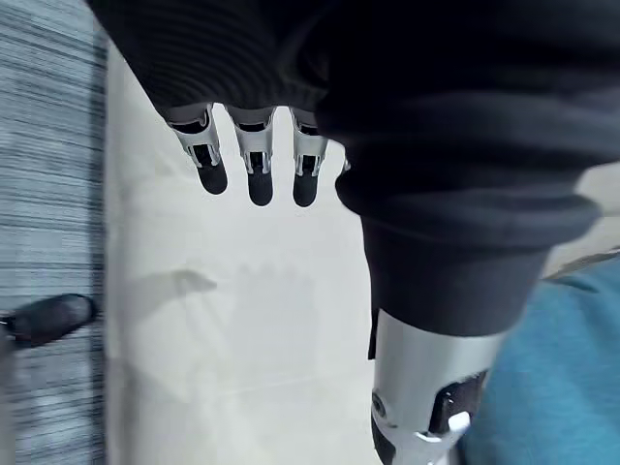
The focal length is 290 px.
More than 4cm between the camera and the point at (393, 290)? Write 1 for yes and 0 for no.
1
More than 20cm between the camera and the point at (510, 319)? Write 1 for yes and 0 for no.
0
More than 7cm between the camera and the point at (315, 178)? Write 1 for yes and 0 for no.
1
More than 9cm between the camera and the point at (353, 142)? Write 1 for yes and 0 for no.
0
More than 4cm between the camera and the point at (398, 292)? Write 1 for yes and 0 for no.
1
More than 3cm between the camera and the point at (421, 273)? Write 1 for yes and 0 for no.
1
